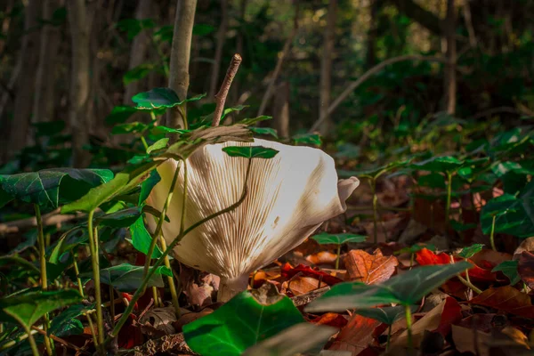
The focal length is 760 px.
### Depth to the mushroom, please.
Approximately 0.527 metres.

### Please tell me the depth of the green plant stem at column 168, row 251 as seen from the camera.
I'd say 0.480 metres.

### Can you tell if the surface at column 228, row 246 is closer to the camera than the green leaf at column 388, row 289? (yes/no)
no

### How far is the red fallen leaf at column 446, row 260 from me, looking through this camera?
0.589 metres or so.

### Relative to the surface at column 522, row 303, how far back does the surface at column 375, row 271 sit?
0.087 metres.

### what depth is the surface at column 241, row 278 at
Depth: 0.552 metres.

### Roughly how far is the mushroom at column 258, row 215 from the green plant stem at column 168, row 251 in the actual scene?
Approximately 0.076 metres.

